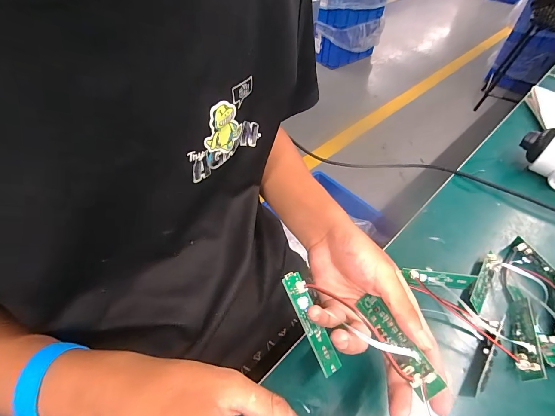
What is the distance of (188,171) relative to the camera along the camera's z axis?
0.255 m

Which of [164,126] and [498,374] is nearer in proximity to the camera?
[164,126]

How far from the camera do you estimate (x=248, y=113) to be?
0.285 meters

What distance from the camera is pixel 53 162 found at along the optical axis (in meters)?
0.175

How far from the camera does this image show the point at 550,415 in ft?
0.880

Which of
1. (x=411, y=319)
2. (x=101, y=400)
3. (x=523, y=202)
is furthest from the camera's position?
(x=523, y=202)

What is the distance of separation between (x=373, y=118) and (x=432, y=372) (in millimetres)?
2045

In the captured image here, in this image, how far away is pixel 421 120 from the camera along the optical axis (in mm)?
1992

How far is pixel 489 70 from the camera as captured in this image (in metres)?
2.236

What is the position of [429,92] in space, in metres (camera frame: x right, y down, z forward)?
(1.084, -0.828, 2.172)

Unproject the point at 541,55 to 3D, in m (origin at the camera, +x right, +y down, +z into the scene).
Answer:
(1.672, -0.965, 1.926)

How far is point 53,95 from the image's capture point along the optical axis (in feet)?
0.539

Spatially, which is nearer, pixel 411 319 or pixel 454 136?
pixel 411 319

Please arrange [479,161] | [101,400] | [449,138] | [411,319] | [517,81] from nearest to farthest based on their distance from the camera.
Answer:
[101,400] < [411,319] < [479,161] < [449,138] < [517,81]

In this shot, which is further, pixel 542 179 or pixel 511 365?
pixel 542 179

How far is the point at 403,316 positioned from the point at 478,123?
2183mm

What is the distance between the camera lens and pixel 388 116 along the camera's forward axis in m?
2.039

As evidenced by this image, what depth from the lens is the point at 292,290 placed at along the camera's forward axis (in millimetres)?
255

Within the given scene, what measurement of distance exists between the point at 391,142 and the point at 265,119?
1769mm

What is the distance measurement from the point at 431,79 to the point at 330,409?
8.374ft

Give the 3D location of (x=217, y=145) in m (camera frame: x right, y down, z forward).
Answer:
(-0.053, -0.055, 0.265)

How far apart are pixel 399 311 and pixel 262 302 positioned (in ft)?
0.556

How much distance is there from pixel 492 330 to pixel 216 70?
0.346 m
